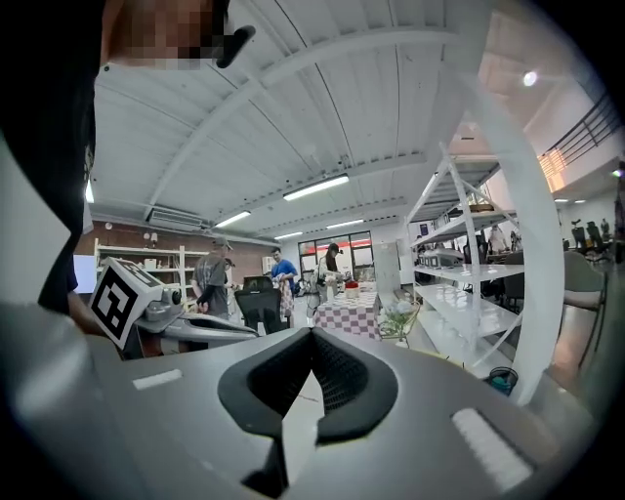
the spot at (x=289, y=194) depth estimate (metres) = 2.5
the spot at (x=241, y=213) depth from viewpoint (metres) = 3.1
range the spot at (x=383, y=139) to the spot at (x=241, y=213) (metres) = 3.0
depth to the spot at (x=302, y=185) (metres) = 2.8
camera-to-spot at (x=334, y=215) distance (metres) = 4.5
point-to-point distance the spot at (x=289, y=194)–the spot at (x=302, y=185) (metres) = 0.5
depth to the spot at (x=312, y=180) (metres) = 2.7
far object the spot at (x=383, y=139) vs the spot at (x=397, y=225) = spot at (x=397, y=225)
